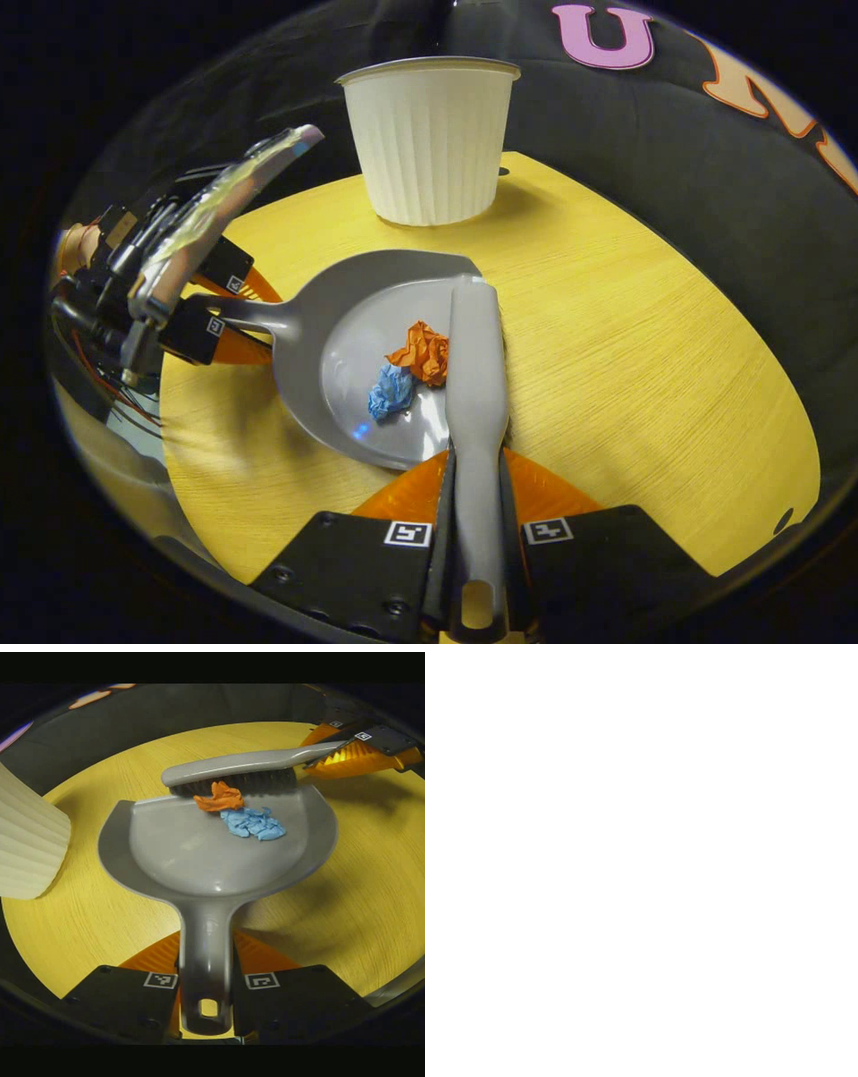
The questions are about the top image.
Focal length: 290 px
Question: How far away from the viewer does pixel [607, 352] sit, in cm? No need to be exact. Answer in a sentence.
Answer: From where the picture was taken, pixel [607, 352] is about 22cm away.

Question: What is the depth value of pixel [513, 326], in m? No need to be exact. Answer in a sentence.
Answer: From the viewpoint of this photo, pixel [513, 326] is 0.24m away.

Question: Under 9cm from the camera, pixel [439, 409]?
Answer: no

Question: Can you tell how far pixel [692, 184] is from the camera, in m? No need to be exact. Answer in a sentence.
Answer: Pixel [692, 184] lies at roughly 0.24m from the camera.

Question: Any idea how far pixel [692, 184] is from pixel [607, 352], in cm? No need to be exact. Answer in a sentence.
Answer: Pixel [607, 352] lies at a distance from pixel [692, 184] of about 35cm.

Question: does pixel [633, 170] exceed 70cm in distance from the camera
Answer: no

